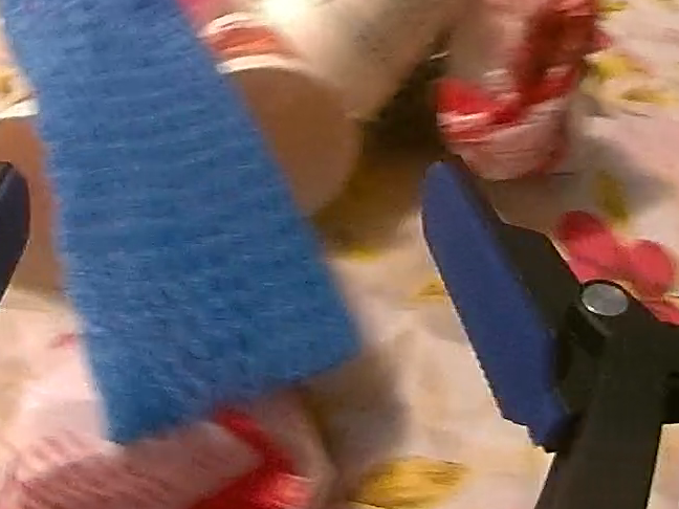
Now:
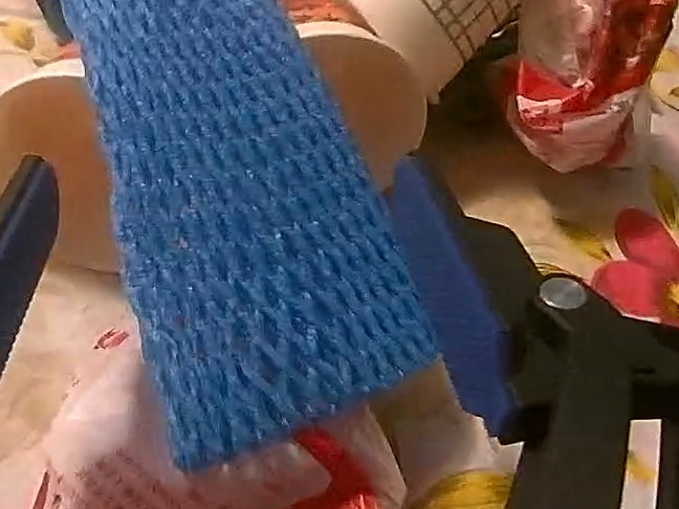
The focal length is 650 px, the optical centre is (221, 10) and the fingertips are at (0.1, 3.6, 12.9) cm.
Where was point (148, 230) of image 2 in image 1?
[85, 242]
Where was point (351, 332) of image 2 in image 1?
[270, 327]
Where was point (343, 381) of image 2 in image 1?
[260, 369]
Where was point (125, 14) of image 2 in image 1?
[70, 59]
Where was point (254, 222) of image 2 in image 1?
[181, 233]
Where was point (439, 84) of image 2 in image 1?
[374, 104]
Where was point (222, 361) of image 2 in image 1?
[149, 350]
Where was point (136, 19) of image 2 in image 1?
[80, 63]
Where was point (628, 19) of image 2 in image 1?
[549, 31]
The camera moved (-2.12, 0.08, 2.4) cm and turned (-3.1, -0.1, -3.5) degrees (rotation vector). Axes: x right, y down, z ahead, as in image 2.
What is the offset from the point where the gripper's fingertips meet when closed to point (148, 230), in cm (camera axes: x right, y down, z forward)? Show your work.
Match in image 1: (85, 242)
Lens distortion: too large to triangulate
Depth ≈ 13.3 cm
Right of the camera ≈ -1.6 cm
Down from the camera ≈ 4.7 cm
From the fingertips = (right, down, depth) - fingertips = (-1.6, 4.7, 13.3) - (0.1, 3.6, 12.9) = (-1.7, 1.1, 0.4) cm
Between the fingers? maybe
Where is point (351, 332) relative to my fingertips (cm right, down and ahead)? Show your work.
Match in image 1: (270, 327)
Lens distortion: too large to triangulate
Depth ≈ 13.0 cm
Right of the camera ≈ 2.9 cm
Down from the camera ≈ 7.2 cm
From the fingertips = (right, down, depth) - fingertips = (2.9, 7.2, 13.0) - (0.1, 3.6, 12.9) = (2.8, 3.6, 0.1) cm
Between the fingers? no
